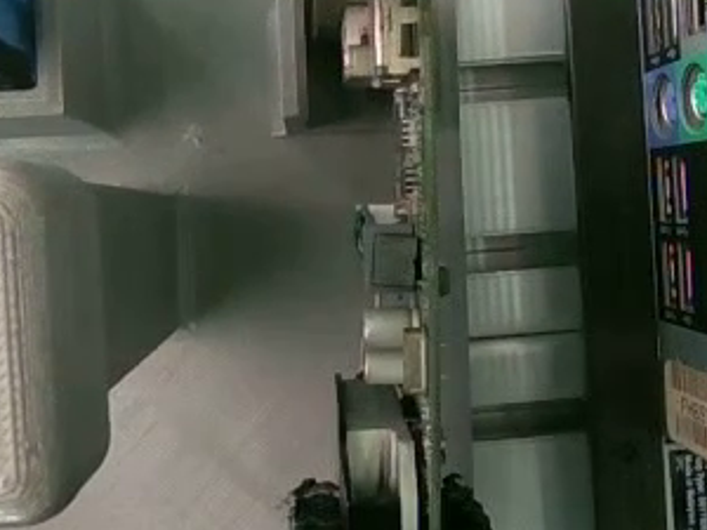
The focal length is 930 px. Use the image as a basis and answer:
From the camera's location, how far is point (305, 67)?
17.3 centimetres

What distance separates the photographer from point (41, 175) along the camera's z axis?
7.4 centimetres

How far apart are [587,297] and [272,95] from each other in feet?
0.275

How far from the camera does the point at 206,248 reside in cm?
21.1

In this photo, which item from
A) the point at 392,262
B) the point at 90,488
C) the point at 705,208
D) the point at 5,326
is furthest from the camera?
the point at 90,488

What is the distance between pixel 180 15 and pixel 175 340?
0.074m

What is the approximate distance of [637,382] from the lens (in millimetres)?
206

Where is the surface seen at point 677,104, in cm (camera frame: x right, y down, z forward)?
(6.5, -3.2, 18.5)

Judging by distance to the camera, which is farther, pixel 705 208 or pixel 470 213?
pixel 470 213

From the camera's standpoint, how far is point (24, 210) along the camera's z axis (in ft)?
0.233

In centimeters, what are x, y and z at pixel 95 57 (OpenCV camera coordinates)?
(-5.3, -4.3, 19.0)

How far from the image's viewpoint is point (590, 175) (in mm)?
202

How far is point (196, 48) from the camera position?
0.209 meters

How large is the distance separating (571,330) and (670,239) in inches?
1.44

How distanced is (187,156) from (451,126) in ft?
0.200

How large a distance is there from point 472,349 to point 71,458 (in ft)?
0.506

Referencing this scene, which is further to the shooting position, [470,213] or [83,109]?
[470,213]

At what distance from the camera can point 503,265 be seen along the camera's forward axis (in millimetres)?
219

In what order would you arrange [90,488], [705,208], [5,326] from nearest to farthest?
1. [5,326]
2. [705,208]
3. [90,488]

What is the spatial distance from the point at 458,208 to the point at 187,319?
0.222 feet

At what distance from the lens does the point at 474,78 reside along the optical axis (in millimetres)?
216

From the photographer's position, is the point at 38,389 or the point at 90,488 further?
the point at 90,488

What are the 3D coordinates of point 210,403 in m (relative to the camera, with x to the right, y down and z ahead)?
(-0.033, 0.032, 0.214)
